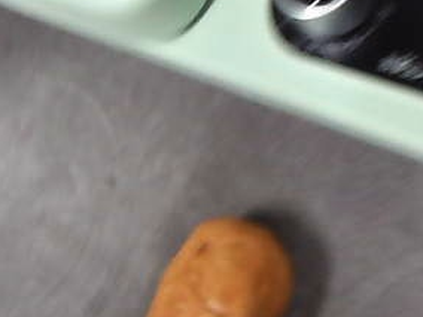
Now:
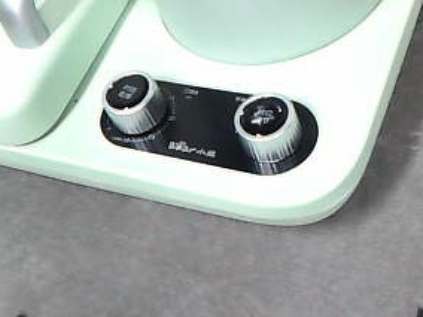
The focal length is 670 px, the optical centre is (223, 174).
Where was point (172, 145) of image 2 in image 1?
[390, 59]
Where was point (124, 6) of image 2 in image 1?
out of view
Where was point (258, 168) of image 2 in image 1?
out of view
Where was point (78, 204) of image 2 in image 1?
[236, 104]
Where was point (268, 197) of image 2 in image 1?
out of view
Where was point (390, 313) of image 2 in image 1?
out of view
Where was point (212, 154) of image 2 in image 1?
out of view
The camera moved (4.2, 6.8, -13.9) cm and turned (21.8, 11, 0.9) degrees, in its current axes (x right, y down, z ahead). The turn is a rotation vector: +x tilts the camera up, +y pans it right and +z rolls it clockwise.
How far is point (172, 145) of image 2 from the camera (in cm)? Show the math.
Same point in image 1: (390, 59)
Lens distortion: small
With the camera's turn undone = (390, 59) rotated by (-21.8, -11, -0.9) degrees = (258, 316)
Disparity in y = 316 - 145 = 171 px
Pixels from centre = 316 - 174 = 142 px
Depth = (focal length * move down - pixels from centre * move ahead) / disparity = (670 * 6.8 - 142 * (-13.9)) / 171 = (4556 - (-1973.8)) / 171 = 6529.8 / 171 = 38.2 cm
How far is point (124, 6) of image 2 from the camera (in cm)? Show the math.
Same point in image 1: out of view, so can't triangulate
Depth ≈ 44.8 cm
